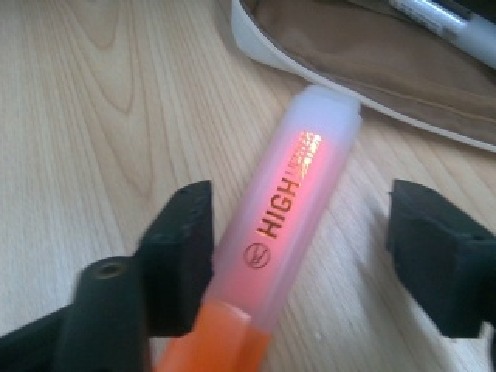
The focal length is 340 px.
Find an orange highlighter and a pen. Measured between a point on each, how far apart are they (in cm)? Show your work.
Orange highlighter: at (285, 225), depth ≈ 9.7 cm
Pen: at (487, 47), depth ≈ 12.0 cm
Gap in the image plane ≈ 9.6 cm
Depth gap = 12.0 − 9.7 = 2.3 cm
Distance = √(gap in the image plane² + depth gap²) = √(9.6² + 2.3²) = 9.9 cm
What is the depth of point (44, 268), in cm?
10.9
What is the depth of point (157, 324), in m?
0.07
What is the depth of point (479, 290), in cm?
6.6
